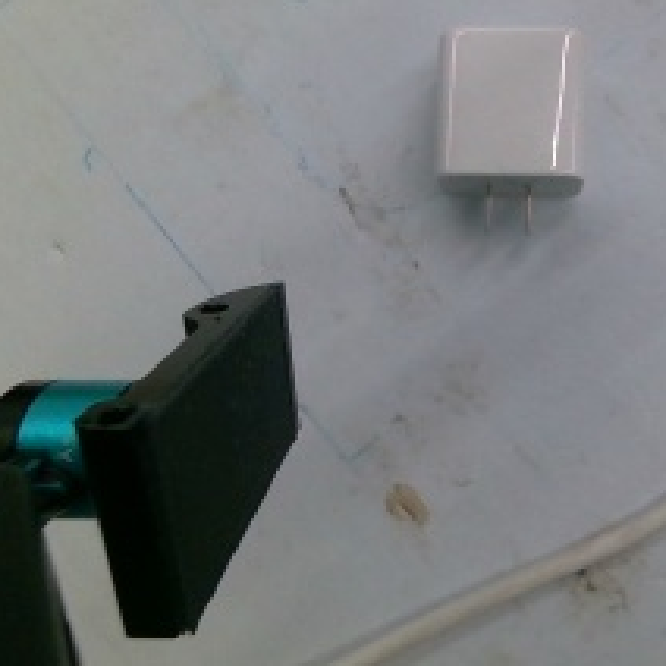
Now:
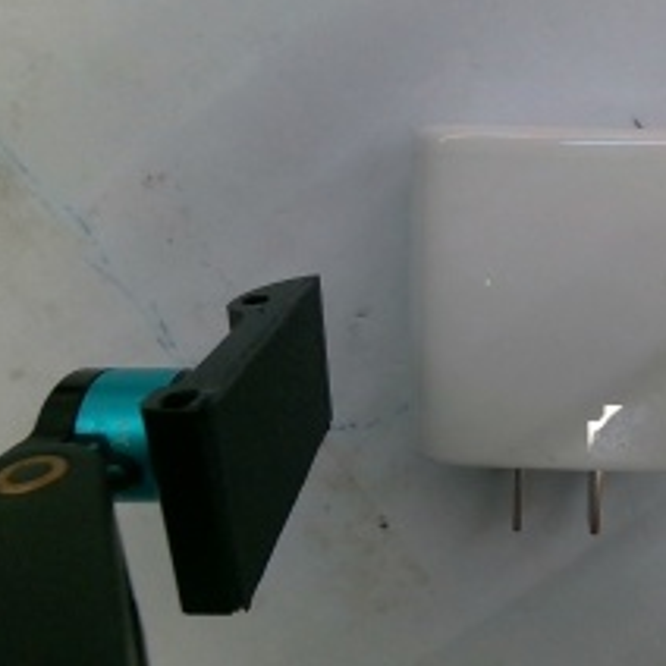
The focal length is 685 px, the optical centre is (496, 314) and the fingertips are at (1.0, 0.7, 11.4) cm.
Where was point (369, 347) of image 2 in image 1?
[411, 166]
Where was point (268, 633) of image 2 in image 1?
[345, 338]
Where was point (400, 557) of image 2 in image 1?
[424, 285]
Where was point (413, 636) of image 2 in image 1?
[430, 333]
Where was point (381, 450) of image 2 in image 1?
[416, 220]
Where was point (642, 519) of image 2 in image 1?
[559, 251]
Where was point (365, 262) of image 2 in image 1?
[412, 124]
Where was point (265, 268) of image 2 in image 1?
[360, 128]
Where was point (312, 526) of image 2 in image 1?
[374, 267]
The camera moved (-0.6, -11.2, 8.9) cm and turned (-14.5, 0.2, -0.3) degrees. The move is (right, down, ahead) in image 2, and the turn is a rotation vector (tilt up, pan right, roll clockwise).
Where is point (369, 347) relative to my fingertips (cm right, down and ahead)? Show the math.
Match in image 1: (411, 166)
Lens distortion: small
Corrected for the turn = (411, 166) rotated by (14.5, -0.2, 0.3) degrees = (402, -31)
Disparity in y = -31 - 347 = -378 px
Pixels from centre = -31 - 314 = -345 px
Depth = (focal length · move down - pixels from centre · move ahead) / disparity = (685 · (-11.2) - (-345) · 8.9) / (-378) = (-7672 - (-3070.5)) / (-378) = -4601.5 / (-378) = 12.2 cm
Right of the camera = (x - centre x) · depth / focal length = (369 - 496) · 12.2 / 685 = -2.3 cm
Down from the camera = (y - centre y) · depth / focal length = (347 - 314) · 12.2 / 685 = 0.6 cm
From the fingertips = (right, down, depth) - fingertips = (-2.3, 0.6, 12.2) - (1.0, 0.7, 11.4) = (-3.3, -0.1, 0.8) cm
If I closed now, would that point be between the fingertips? maybe
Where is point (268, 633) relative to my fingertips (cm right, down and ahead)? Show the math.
Match in image 1: (345, 338)
Lens distortion: small
Corrected for the turn = (345, 338) rotated by (14.5, -0.2, 0.3) degrees = (339, 161)
Disparity in y = 161 - 633 = -472 px
Pixels from centre = 161 - 314 = -153 px
Depth = (focal length · move down - pixels from centre · move ahead) / disparity = (685 · (-11.2) - (-153) · 8.9) / (-472) = (-7672 - (-1361.7)) / (-472) = -6310.3 / (-472) = 13.4 cm
Right of the camera = (x - centre x) · depth / focal length = (268 - 496) · 13.4 / 685 = -4.5 cm
Down from the camera = (y - centre y) · depth / focal length = (633 - 314) · 13.4 / 685 = 6.2 cm
From the fingertips = (right, down, depth) - fingertips = (-4.5, 6.2, 13.4) - (1.0, 0.7, 11.4) = (-5.5, 5.5, 2.0) cm
If I closed now, would that point be between the fingertips? no
